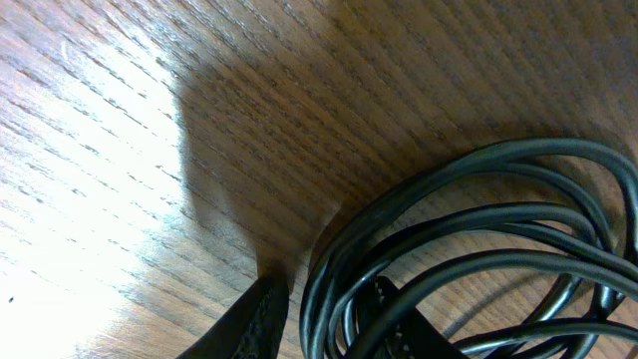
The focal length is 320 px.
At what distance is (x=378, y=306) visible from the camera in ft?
0.26

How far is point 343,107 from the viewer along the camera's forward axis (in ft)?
0.23

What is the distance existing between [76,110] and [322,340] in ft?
0.27

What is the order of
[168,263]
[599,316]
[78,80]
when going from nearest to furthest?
1. [78,80]
2. [168,263]
3. [599,316]

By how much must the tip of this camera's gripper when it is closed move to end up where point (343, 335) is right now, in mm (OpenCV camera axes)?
(7, 13, 1)

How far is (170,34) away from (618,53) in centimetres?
9.5

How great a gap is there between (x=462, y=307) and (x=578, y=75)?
0.08 m

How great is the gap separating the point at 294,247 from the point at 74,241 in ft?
0.18

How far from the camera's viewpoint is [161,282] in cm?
9.0

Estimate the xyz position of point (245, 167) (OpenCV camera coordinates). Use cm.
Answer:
(-1.8, -0.3, 7.5)

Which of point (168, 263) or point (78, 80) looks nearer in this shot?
point (78, 80)

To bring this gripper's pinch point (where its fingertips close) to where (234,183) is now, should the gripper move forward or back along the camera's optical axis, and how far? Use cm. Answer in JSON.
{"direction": "back", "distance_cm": 1.8}

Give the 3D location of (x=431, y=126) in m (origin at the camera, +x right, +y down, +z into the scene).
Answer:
(0.025, -0.013, 0.075)

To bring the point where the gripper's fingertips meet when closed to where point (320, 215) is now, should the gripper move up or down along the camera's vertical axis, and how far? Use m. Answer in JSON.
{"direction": "up", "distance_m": 0.024}

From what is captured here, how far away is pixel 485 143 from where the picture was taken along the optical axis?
0.258 feet

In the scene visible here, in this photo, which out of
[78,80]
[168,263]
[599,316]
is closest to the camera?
[78,80]

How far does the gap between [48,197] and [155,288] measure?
0.116 feet

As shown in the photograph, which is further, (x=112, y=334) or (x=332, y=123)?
(x=112, y=334)

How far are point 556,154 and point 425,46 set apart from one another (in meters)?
0.04

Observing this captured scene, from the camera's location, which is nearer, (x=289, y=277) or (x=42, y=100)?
(x=42, y=100)

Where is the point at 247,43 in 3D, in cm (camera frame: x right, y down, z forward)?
(-1.4, -2.6, 6.3)

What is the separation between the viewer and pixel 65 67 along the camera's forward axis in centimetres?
6.1

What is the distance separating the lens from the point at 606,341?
0.425 feet

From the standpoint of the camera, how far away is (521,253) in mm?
87

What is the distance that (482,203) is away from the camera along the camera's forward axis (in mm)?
86

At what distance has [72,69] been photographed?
0.06 metres

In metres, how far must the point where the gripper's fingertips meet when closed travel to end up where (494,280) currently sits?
0.06
